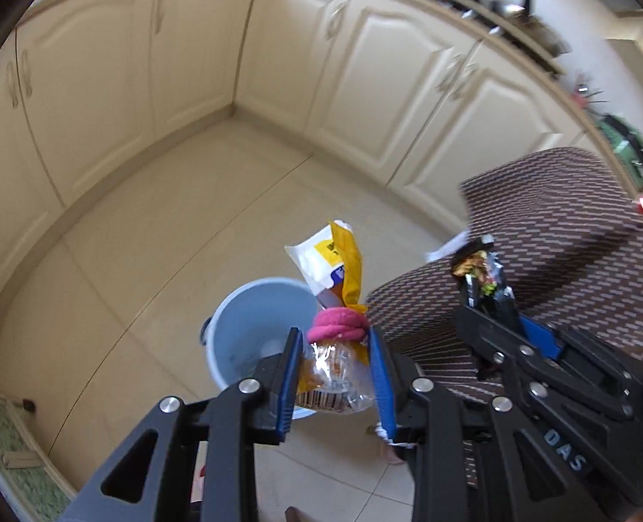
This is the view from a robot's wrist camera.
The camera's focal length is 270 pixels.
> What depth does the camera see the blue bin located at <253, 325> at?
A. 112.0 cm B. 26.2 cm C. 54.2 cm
C
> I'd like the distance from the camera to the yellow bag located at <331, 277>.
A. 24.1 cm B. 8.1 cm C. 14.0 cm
C
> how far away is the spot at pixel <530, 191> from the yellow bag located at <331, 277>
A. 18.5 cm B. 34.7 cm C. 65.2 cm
B
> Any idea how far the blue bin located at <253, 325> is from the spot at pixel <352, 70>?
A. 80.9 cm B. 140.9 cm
A
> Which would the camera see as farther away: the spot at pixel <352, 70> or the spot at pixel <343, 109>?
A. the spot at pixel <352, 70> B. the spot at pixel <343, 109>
B
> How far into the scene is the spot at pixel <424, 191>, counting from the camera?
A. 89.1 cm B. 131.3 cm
A
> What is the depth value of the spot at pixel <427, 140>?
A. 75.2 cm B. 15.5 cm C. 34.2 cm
A
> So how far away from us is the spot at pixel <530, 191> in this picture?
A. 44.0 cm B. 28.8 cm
B
